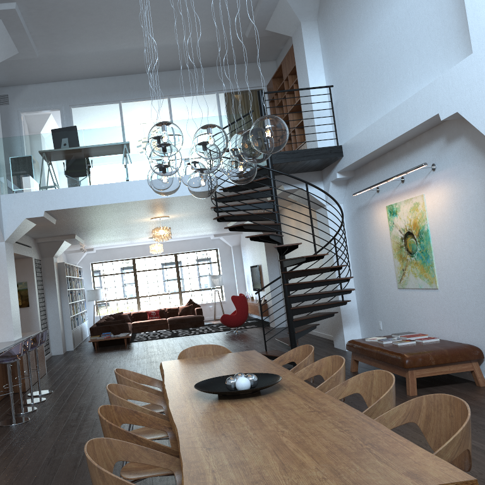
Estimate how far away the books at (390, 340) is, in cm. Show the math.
Endpoints: (378, 342), (402, 340)
Physical size ≈ 30.5 cm
Size in the image = √((402 - 378)² + (342 - 340)²) = 24 px
Focal length ≈ 560 px
Distance from the camera = focal length × physical size / size in the image = 560 × 30.5 / 24 = 711.7 cm
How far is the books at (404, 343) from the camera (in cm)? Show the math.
Endpoints: (392, 342), (416, 342)
Physical size ≈ 28.8 cm
Size in the image = 416 - 392 = 24 px
Distance from the camera = focal length × physical size / size in the image = 560 × 28.8 / 24 = 672.0 cm
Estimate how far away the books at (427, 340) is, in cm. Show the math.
Endpoints: (415, 341), (439, 339)
Physical size ≈ 29.5 cm
Size in the image = √((439 - 415)² + (341 - 339)²) = 24 px
Distance from the camera = focal length × physical size / size in the image = 560 × 29.5 / 24 = 688.3 cm
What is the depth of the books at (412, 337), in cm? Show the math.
Endpoints: (400, 337), (428, 336)
Physical size ≈ 36.2 cm
Size in the image = √((428 - 400)² + (337 - 336)²) = 28 px
Distance from the camera = focal length × physical size / size in the image = 560 × 36.2 / 28 = 724.0 cm
